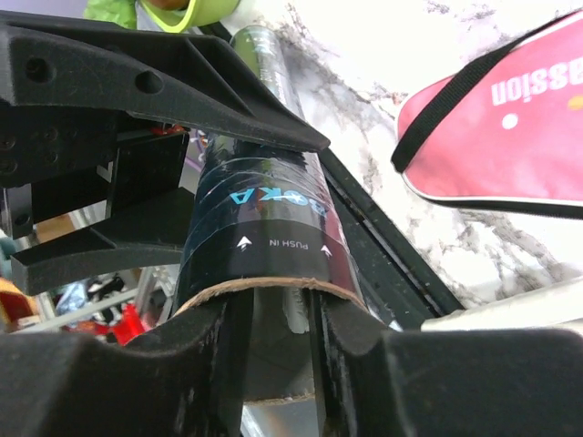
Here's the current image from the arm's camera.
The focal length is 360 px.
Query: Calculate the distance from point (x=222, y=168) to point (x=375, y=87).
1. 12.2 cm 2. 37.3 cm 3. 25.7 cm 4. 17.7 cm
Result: 3
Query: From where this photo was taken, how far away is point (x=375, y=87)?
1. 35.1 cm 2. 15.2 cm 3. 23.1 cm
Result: 1
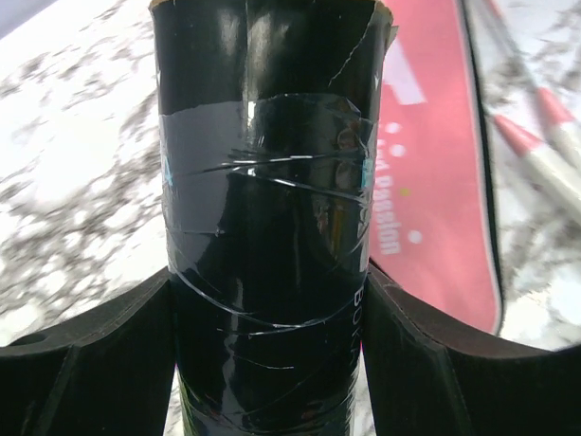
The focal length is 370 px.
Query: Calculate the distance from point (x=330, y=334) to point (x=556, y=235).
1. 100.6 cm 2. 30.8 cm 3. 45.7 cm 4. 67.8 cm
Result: 2
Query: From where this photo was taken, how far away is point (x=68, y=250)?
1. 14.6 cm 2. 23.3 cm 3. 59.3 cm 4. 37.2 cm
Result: 4
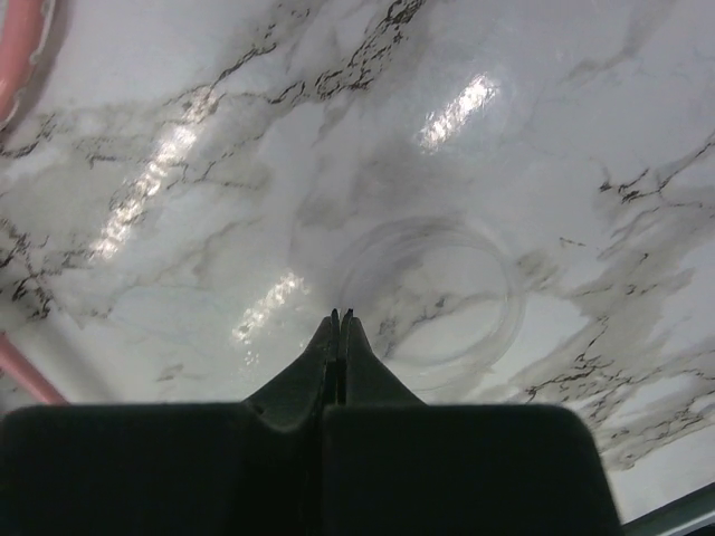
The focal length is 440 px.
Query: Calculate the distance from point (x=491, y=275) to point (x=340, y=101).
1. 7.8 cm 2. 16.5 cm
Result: 1
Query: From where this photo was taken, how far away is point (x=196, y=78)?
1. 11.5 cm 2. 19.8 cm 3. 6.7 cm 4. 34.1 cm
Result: 1
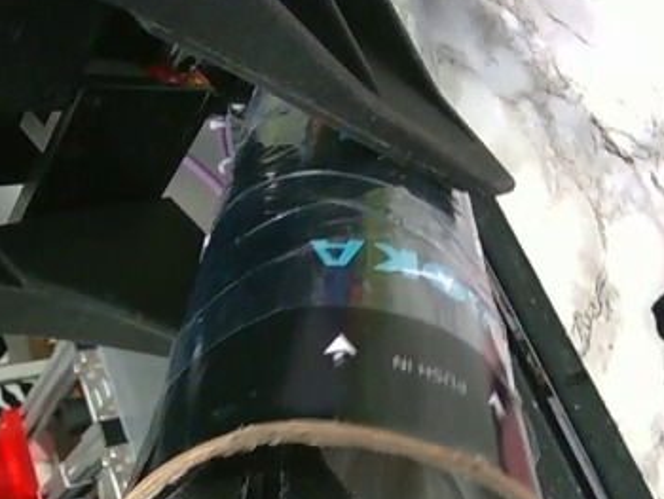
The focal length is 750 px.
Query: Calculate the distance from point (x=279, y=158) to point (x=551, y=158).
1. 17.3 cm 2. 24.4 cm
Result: 2
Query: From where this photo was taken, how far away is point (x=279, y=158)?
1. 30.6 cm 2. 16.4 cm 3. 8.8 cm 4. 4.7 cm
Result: 2
